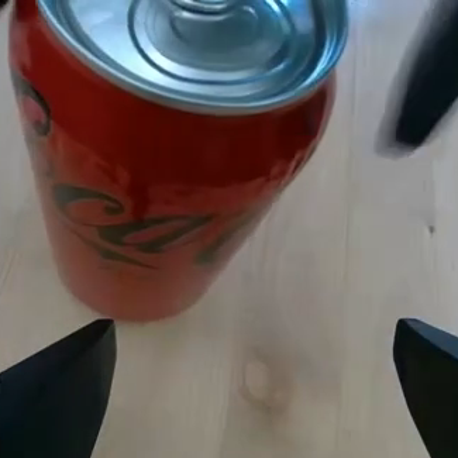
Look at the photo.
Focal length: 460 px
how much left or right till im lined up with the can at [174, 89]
1.6 centimeters left
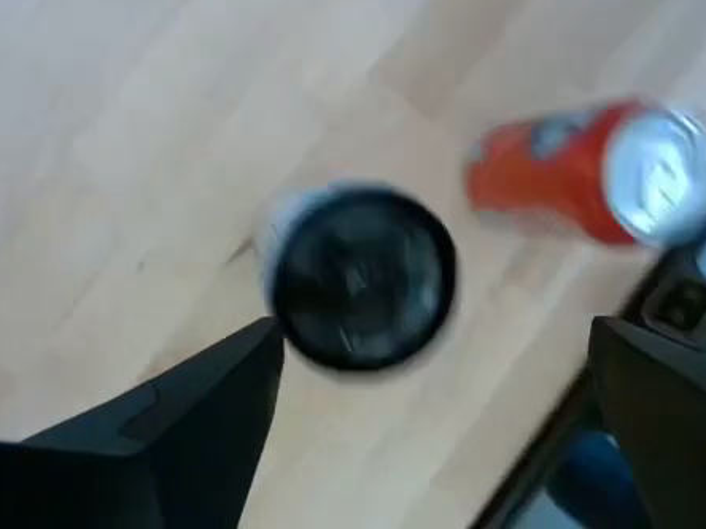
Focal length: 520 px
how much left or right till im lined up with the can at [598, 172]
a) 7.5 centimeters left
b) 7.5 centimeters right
b
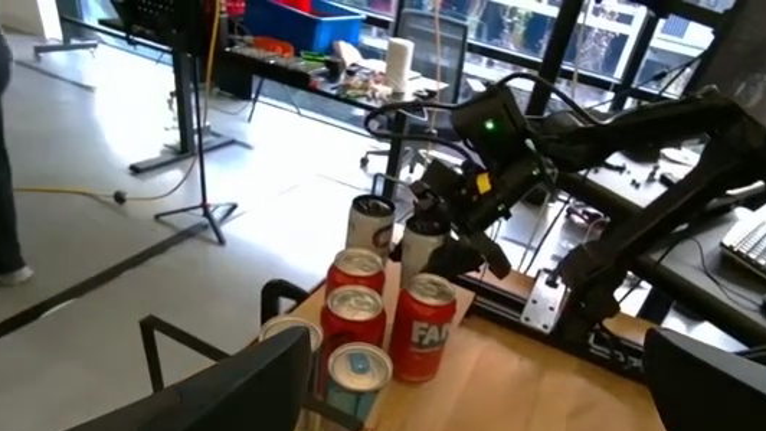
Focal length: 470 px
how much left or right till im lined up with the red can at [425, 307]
1.8 centimeters left
